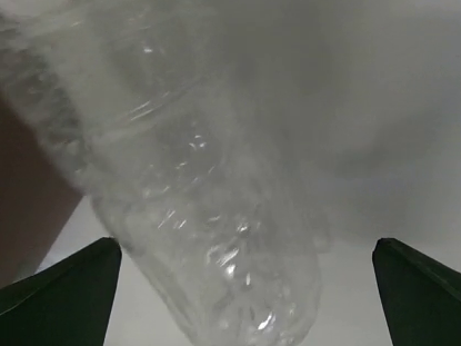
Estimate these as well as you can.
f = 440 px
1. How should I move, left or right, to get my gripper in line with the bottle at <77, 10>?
Left.
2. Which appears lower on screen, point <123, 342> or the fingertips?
Point <123, 342>.
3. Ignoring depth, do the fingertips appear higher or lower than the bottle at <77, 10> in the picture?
Lower.
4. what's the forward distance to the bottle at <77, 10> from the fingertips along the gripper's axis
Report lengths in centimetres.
Approximately 5.8 centimetres.
